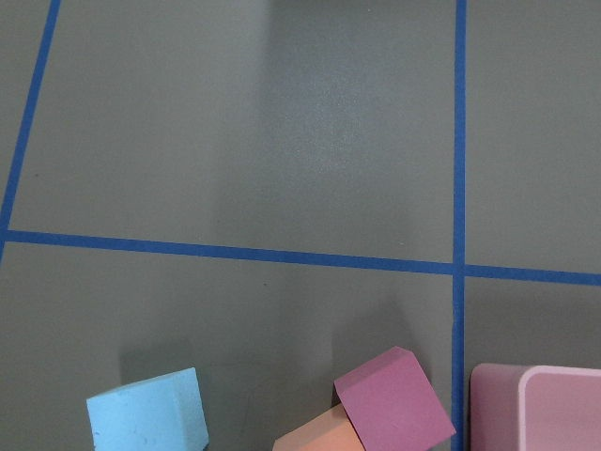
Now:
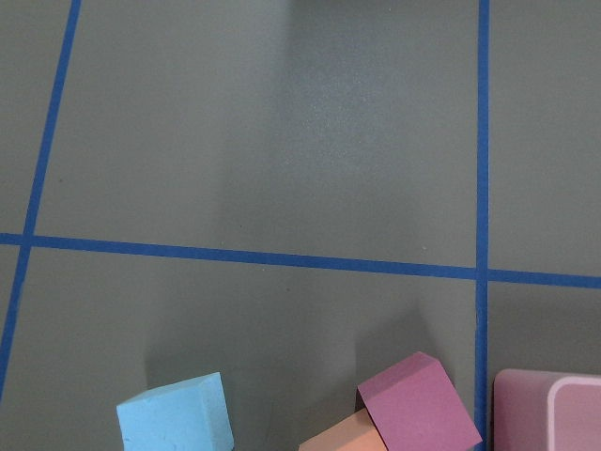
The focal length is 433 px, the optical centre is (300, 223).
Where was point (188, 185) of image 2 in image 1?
[166, 180]
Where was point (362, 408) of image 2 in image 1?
[339, 402]
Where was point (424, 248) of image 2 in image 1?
[402, 243]
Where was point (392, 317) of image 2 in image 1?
[369, 312]
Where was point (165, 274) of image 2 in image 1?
[142, 269]
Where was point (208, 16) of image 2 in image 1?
[189, 14]
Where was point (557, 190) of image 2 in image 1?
[532, 187]
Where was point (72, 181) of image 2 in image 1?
[49, 176]
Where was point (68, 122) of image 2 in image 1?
[46, 117]
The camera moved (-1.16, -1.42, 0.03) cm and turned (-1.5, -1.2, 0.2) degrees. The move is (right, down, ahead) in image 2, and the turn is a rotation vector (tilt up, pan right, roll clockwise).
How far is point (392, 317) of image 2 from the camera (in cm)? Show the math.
Match in image 1: (369, 312)
Lens distortion: small
Without the rotation = (369, 312) rotated by (1.5, 1.2, -0.2) degrees = (378, 300)
Disparity in y = 300 - 317 = -17 px
Pixels from centre = 300 - 223 = 77 px
Depth = (focal length * move down - pixels from centre * move ahead) / disparity = (433 * (-1.42) - 77 * 0.03) / (-17) = (-614.86 - 2.31) / (-17) = -617.17 / (-17) = 36.3 cm
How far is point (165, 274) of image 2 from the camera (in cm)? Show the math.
Match in image 1: (142, 269)
Lens distortion: small
Without the rotation = (142, 269) rotated by (1.5, 1.2, -0.2) degrees = (153, 258)
Disparity in y = 258 - 274 = -16 px
Pixels from centre = 258 - 223 = 35 px
Depth = (focal length * move down - pixels from centre * move ahead) / disparity = (433 * (-1.42) - 35 * 0.03) / (-16) = (-614.86 - 1.05) / (-16) = -615.91 / (-16) = 38.5 cm
